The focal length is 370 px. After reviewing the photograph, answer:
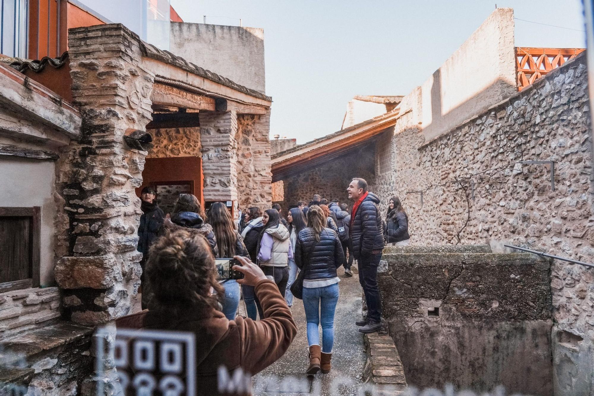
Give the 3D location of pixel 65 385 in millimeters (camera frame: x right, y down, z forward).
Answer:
(-1784, 1442, 2883)

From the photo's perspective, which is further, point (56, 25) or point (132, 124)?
point (56, 25)

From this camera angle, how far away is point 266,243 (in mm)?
3949

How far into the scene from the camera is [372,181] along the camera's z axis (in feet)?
43.1

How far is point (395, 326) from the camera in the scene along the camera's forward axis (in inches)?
150

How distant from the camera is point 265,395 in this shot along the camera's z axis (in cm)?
298

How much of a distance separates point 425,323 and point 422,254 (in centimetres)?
70

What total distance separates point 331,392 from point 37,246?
267cm

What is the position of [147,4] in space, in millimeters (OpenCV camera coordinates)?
(-2972, -3855, 7438)

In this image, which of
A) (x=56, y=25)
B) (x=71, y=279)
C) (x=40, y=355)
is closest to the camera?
(x=40, y=355)

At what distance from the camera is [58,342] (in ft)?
9.09

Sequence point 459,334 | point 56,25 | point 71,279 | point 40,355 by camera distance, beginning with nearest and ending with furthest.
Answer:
1. point 40,355
2. point 71,279
3. point 459,334
4. point 56,25

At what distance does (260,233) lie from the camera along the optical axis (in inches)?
167

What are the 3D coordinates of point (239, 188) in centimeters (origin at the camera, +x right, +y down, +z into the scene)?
(-105, -17, 682)

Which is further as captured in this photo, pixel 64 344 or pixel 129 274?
pixel 129 274

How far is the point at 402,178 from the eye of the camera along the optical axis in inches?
397

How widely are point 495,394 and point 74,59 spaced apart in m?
5.16

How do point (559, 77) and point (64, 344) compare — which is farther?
point (559, 77)

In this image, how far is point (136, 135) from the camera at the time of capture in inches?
132

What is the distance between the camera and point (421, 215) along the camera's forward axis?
28.7 ft

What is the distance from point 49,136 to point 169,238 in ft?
7.63

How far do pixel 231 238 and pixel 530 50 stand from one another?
5.17 m

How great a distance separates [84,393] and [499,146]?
5576mm
